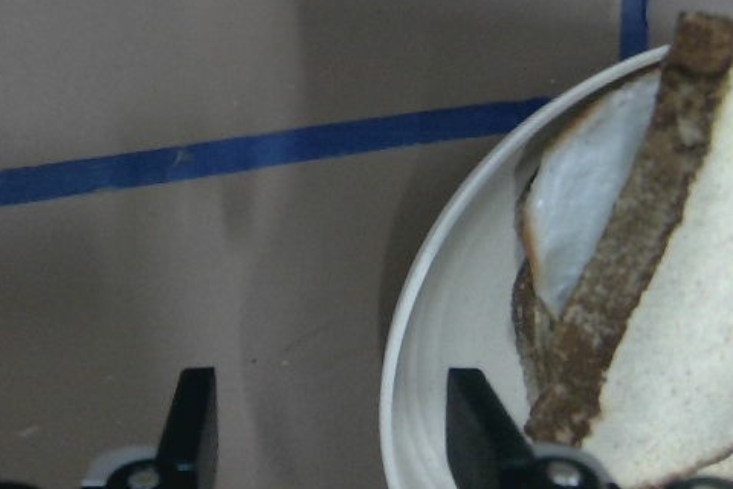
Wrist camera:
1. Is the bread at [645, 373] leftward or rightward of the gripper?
Right
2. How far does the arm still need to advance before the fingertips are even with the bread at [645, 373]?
0.021m
